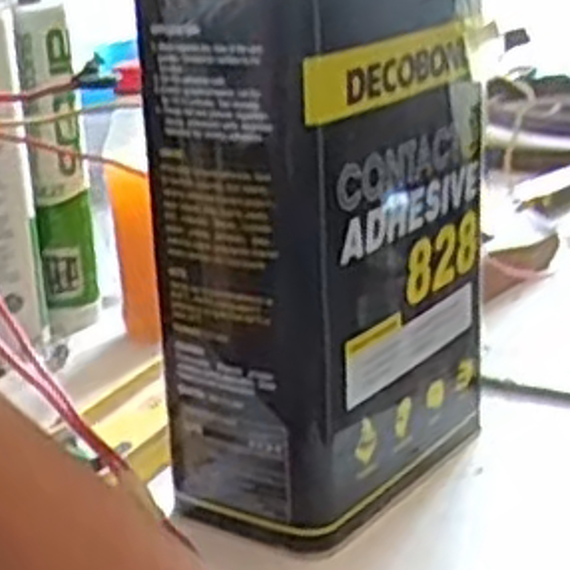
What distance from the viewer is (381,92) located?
480 millimetres

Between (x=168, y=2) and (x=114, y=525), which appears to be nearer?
(x=114, y=525)

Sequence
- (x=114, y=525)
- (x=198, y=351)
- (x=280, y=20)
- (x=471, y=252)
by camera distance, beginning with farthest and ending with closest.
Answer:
(x=471, y=252) → (x=198, y=351) → (x=280, y=20) → (x=114, y=525)

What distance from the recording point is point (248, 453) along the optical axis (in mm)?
497

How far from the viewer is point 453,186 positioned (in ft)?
1.788

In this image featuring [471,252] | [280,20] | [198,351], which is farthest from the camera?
[471,252]

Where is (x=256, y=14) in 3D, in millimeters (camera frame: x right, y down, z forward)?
(-11, -101, 440)

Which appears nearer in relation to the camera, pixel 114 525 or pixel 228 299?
pixel 114 525

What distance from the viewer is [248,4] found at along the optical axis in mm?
440

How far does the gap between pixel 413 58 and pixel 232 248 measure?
11.3 centimetres

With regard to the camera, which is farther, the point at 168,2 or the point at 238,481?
the point at 238,481

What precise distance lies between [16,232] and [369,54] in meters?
0.323

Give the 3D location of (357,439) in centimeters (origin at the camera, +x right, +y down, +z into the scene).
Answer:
(3.1, 6.6, 50.4)

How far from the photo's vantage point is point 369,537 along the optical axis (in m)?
0.511

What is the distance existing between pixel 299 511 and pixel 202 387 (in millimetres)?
67

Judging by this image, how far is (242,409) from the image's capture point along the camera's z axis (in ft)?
1.617

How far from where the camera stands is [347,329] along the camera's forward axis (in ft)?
1.584

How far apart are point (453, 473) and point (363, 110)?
193mm

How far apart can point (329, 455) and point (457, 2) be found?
0.206 m

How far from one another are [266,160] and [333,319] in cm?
7.2

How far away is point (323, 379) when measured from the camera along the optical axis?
48.3 centimetres

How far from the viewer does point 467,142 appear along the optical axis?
0.551 meters

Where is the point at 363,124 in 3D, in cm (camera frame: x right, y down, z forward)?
(3.1, -6.4, 47.6)
